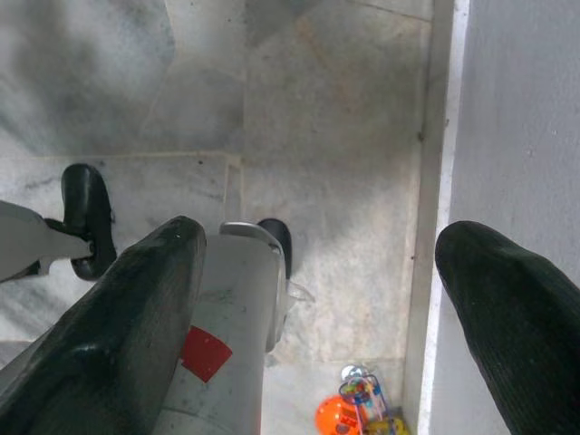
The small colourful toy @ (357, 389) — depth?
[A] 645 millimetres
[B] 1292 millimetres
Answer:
[A]
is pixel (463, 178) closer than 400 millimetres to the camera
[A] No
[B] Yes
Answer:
[A]
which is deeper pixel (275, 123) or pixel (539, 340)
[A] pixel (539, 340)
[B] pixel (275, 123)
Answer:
[B]
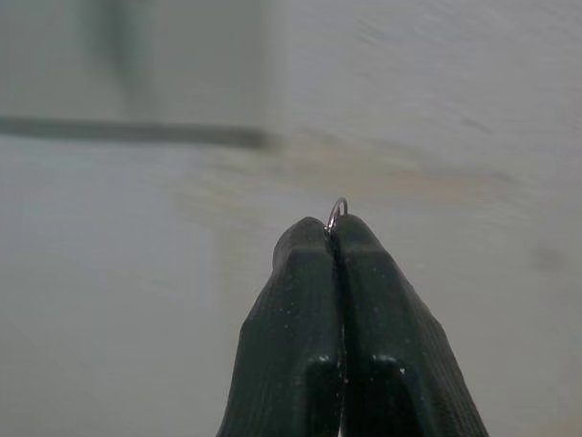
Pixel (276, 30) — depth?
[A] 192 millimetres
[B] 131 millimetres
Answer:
[A]
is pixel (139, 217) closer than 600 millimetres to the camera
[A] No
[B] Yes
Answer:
[B]
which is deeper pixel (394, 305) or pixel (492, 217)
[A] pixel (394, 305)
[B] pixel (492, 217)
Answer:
[B]
